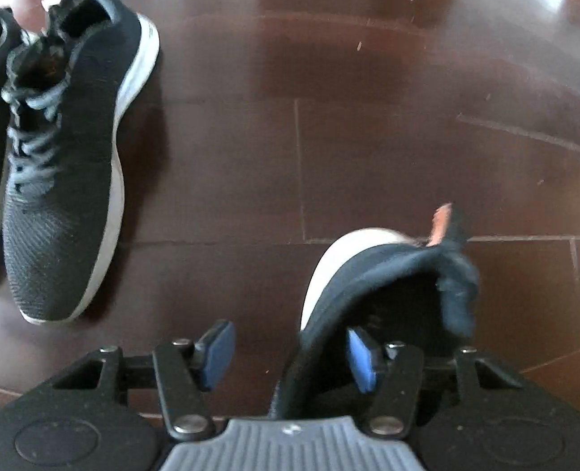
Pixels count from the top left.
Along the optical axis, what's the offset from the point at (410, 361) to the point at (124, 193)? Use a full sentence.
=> The additional distance from the camera to the point at (124, 193), beyond the point at (410, 361), is 124 millimeters.
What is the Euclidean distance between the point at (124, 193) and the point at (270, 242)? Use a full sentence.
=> The point at (270, 242) lies at a distance from the point at (124, 193) of about 106 millimeters.
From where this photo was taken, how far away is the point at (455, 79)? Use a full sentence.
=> The estimated depth of the point at (455, 79) from the camera is 277 millimeters.
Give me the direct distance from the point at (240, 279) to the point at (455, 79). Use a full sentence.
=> The actual distance between the point at (240, 279) and the point at (455, 79) is close to 280 millimeters.
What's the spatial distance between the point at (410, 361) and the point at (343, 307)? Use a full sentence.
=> The distance of the point at (410, 361) from the point at (343, 307) is about 37 millimeters.
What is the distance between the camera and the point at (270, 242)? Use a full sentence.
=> The range from the camera to the point at (270, 242) is 220 millimeters.
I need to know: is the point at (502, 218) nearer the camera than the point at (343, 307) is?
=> no
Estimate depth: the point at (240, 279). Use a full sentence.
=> The estimated depth of the point at (240, 279) from the camera is 212 millimeters.
